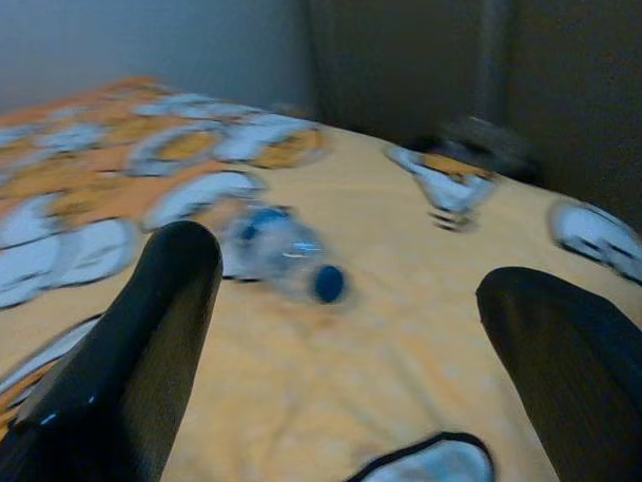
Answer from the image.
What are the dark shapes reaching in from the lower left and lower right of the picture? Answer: They are the two black fingers of the gripper.
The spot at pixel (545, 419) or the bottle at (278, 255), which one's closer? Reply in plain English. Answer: Should be the spot at pixel (545, 419).
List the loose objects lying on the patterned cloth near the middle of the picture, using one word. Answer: Bottle
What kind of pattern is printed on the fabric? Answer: The fabric has pale blue-white and orange cartoon-like shapes with dark outlines on a yellowish-orange background.
